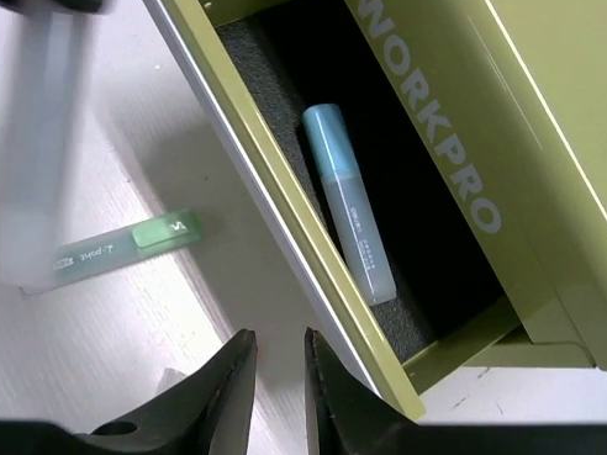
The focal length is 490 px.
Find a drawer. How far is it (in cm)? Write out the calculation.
Pixel: (257, 68)
Endpoints: (252, 15), (448, 373)
Apparent size = sqrt((448 - 252)^2 + (373 - 15)^2) = 408 px
Real size ≈ 23.5 cm
Depth = focal length * real size / apparent size = 490 * 23.5 / 408 = 28.2 cm
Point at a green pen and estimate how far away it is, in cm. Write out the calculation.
Pixel: (122, 247)
Endpoints: (103, 233), (115, 269)
Apparent size = sqrt((115 - 103)^2 + (269 - 233)^2) = 38 px
Real size ≈ 2.5 cm
Depth = focal length * real size / apparent size = 490 * 2.5 / 38 = 32.2 cm
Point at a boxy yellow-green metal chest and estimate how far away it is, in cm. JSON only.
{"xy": [520, 115], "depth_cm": 18.7}
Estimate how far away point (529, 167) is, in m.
0.19
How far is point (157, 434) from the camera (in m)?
0.07
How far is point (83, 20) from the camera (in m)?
0.12
